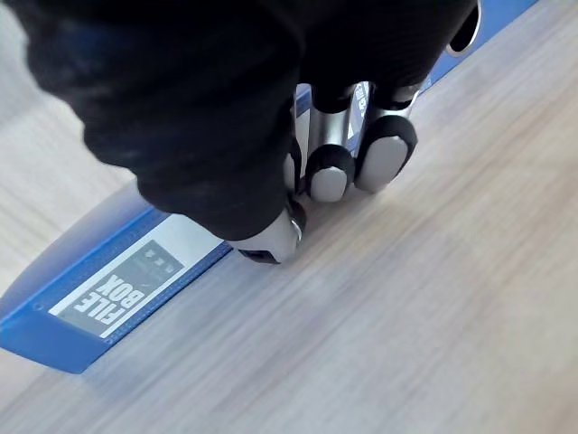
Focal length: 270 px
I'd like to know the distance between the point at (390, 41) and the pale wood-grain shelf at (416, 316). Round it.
~8 cm.
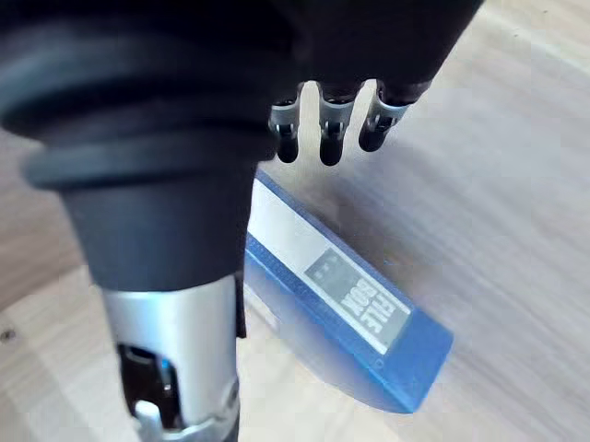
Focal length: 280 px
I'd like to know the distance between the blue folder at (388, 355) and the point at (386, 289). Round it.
~3 cm.
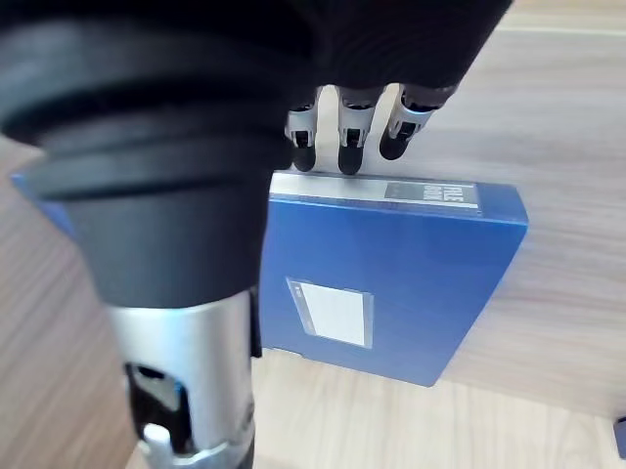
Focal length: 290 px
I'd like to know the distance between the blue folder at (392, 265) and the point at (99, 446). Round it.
~38 cm.
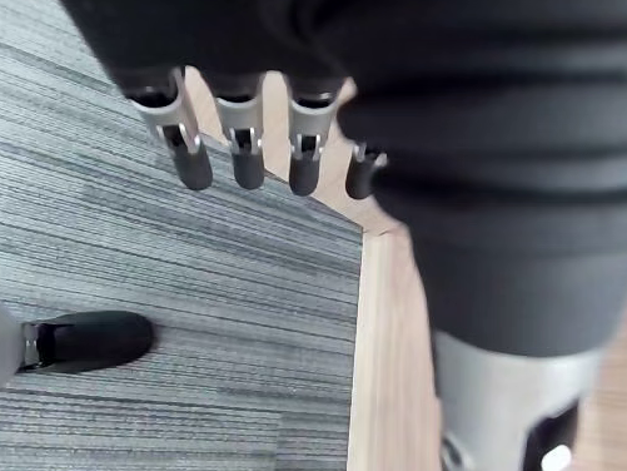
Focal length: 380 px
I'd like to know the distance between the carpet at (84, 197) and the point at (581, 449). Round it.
~79 cm.
